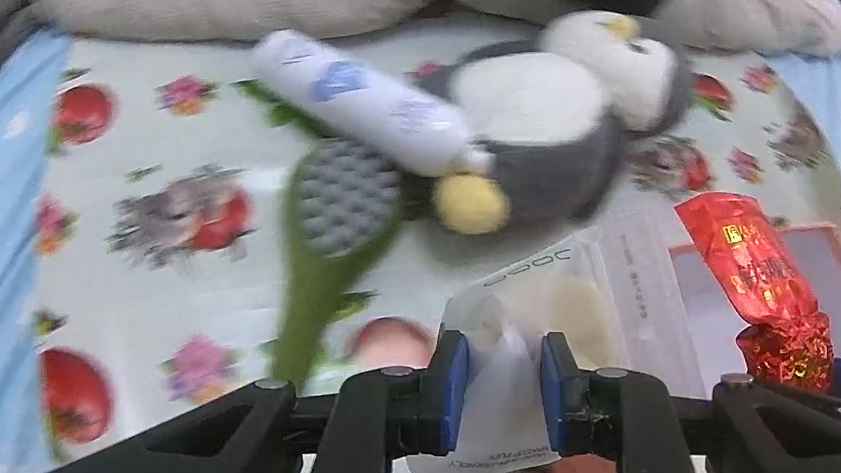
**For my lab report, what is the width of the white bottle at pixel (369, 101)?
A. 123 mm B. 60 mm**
B

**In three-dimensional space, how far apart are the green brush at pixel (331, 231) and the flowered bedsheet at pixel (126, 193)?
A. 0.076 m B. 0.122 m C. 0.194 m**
C

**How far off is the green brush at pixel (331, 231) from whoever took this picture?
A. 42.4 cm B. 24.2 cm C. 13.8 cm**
A

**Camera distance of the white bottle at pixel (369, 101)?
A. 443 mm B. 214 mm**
A

